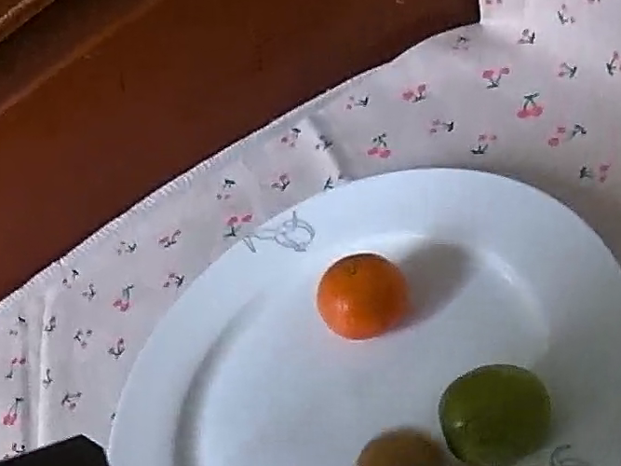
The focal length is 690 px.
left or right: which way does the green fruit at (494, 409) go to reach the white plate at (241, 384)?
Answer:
left
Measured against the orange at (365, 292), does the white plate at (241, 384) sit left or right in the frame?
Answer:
left
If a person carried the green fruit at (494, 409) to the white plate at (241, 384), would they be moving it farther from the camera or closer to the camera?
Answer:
farther
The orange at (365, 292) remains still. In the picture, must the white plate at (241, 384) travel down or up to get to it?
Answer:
up
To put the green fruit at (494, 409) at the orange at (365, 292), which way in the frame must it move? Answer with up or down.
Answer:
up
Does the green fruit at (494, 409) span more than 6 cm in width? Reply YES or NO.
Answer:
NO
